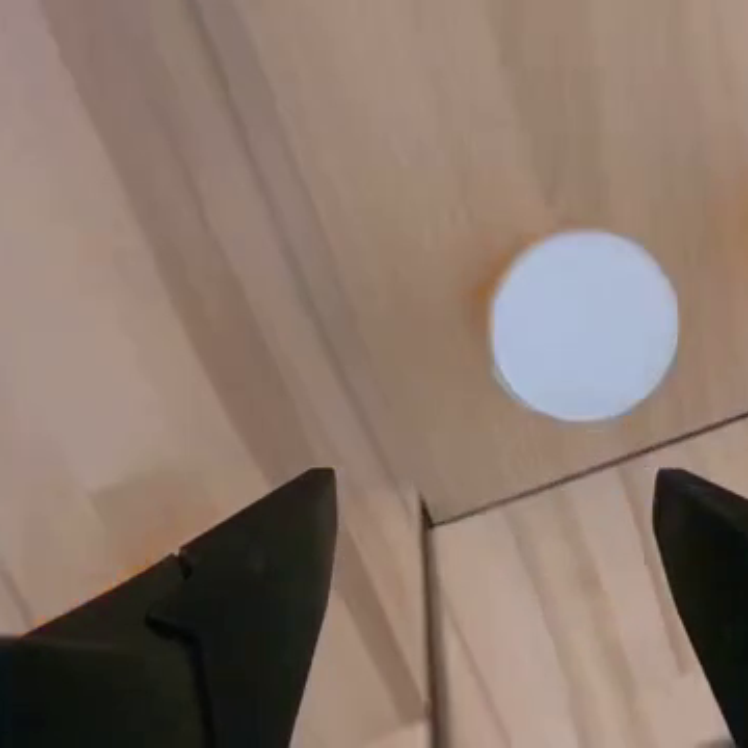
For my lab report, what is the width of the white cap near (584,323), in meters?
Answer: 0.044 m.
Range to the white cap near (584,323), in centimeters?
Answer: 15.8 cm.
